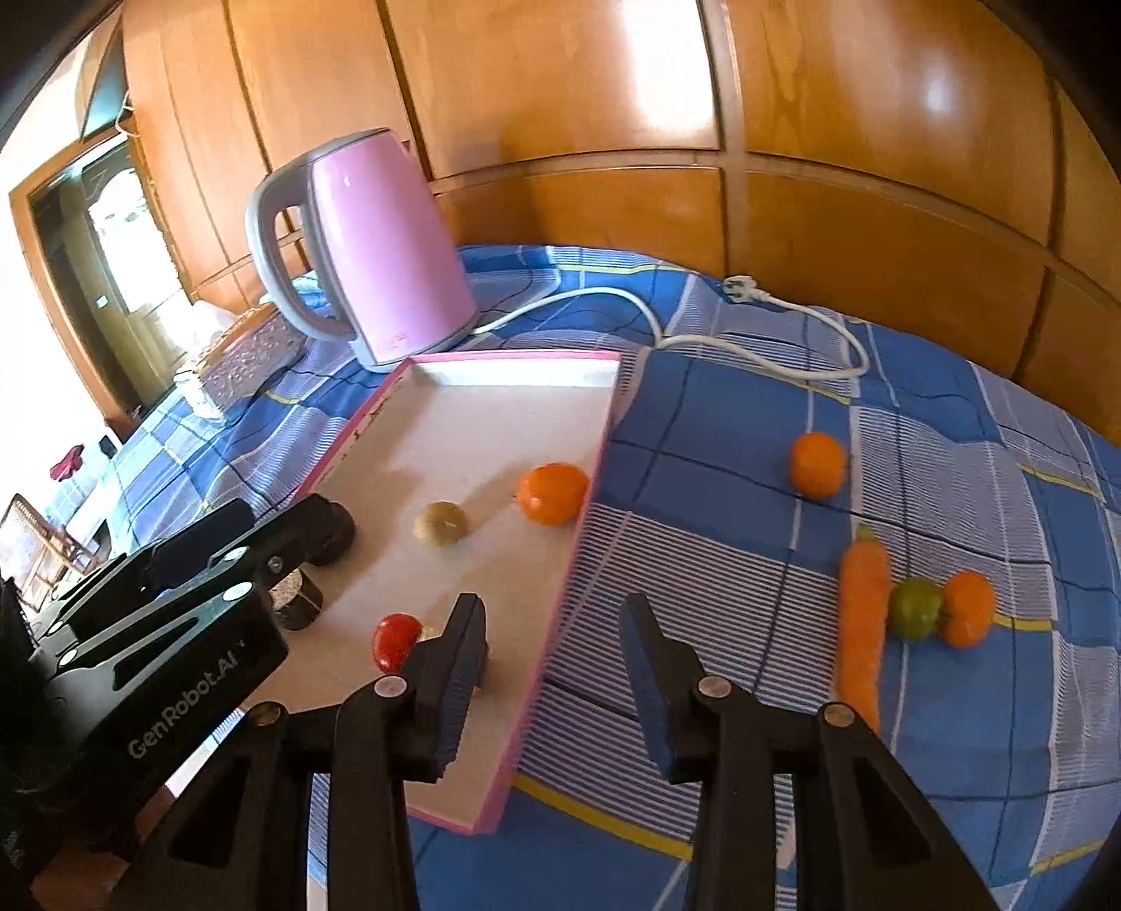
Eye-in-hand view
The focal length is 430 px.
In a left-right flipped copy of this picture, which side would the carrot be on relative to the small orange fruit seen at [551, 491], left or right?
left
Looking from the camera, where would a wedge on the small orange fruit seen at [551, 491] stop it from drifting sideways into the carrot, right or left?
right
